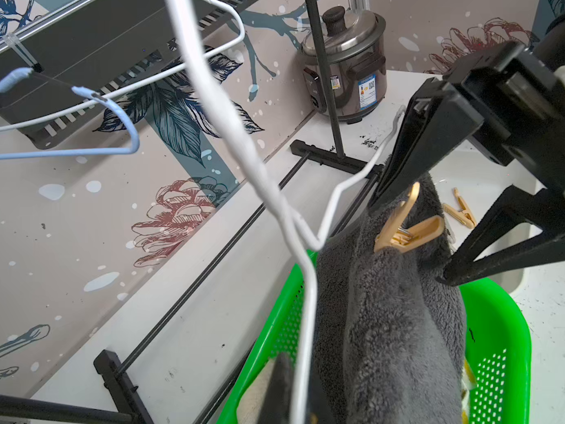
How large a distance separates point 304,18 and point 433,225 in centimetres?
72.6

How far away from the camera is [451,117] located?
0.426 ft

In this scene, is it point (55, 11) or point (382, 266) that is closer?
point (382, 266)

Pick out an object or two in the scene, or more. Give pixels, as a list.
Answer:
- pale blue wire hanger [29, 156]
- white wire hanger [241, 137]

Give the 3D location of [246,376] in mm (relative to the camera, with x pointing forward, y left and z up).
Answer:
(330, 42, -182)

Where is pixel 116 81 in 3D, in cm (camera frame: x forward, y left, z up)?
(37.2, 22.1, 16.3)

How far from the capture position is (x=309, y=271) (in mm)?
83

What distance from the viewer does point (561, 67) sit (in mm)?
123

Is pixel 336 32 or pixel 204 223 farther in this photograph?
pixel 204 223

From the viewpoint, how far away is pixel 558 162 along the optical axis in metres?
0.12

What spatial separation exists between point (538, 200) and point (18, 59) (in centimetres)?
58.3

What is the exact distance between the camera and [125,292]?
651mm

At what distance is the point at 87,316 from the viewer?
61.3 cm

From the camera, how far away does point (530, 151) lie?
0.420 feet

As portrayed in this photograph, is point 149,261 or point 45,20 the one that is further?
point 149,261

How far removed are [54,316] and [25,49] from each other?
460 millimetres

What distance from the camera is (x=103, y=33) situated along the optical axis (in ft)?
1.41

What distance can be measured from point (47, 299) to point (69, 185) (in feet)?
0.72
